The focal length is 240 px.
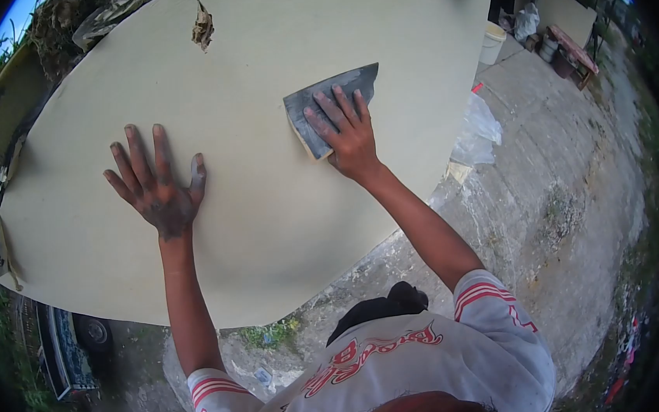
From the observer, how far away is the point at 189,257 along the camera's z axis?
1.042 feet

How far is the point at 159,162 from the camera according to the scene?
22.5cm

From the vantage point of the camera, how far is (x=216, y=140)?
0.27m

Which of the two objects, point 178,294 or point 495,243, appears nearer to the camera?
point 178,294

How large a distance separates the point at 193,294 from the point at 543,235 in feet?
6.59

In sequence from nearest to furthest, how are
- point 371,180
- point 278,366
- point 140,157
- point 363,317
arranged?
1. point 140,157
2. point 371,180
3. point 363,317
4. point 278,366

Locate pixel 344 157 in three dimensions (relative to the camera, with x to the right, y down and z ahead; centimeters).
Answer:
(2.3, -7.5, 36.8)

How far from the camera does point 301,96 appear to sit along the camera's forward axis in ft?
1.01

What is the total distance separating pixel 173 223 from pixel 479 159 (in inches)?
57.92

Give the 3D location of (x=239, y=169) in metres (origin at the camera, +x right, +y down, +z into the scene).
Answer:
(-0.133, -0.054, 0.335)

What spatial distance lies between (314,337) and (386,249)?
778mm

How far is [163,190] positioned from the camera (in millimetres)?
243

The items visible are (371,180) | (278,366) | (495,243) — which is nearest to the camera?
(371,180)

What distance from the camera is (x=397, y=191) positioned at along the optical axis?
1.303 feet

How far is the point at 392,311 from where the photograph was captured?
0.56 metres

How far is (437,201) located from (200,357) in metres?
1.32

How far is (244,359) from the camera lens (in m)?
1.56

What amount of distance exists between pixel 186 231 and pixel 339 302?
129.7 centimetres

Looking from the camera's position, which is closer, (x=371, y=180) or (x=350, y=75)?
(x=350, y=75)

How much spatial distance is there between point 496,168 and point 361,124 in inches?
56.72

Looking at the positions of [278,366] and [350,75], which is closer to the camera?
[350,75]

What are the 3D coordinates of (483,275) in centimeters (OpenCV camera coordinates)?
(24.0, 10.8, 30.6)

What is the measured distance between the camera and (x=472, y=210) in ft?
4.18
